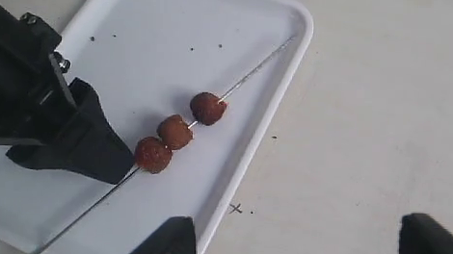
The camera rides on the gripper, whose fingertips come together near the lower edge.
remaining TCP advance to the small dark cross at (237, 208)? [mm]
about 193 mm
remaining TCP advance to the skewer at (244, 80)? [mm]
about 270 mm
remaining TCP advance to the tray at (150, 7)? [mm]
about 331 mm
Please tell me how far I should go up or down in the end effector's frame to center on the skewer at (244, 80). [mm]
down: 31 mm
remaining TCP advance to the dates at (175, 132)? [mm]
about 216 mm
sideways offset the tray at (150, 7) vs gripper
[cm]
left: 12.3 cm
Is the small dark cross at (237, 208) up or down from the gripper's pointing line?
down
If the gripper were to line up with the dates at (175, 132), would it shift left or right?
left
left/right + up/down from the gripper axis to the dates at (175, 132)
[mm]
left: 83 mm; down: 55 mm
